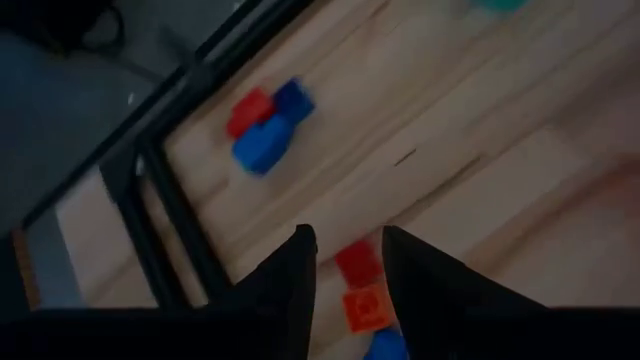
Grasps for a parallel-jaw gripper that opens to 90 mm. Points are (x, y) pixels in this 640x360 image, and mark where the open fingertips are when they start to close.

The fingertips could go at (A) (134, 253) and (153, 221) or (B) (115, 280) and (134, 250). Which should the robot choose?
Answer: A

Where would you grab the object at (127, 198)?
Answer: [[115, 218], [144, 197]]

